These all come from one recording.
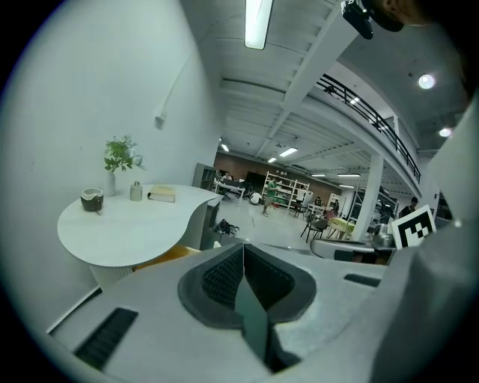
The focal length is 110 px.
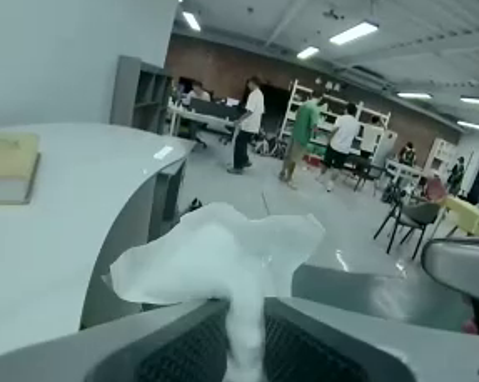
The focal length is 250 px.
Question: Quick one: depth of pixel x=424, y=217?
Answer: 2.59 meters

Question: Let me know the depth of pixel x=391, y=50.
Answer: 3.55 meters

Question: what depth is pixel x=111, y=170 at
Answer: 0.51 meters

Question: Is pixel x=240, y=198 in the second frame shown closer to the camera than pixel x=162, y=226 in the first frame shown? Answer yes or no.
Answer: no

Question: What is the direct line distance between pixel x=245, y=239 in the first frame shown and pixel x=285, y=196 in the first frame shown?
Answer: 3.32 meters

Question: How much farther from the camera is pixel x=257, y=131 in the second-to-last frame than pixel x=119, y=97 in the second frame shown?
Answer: 2.11 meters

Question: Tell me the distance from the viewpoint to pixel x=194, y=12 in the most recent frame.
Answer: 4.16 meters

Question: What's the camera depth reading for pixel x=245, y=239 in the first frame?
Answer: 2.33 meters

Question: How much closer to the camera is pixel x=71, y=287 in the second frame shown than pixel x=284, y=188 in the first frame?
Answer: 4.65 meters

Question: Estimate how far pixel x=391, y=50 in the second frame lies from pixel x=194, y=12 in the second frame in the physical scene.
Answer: 3.69 meters

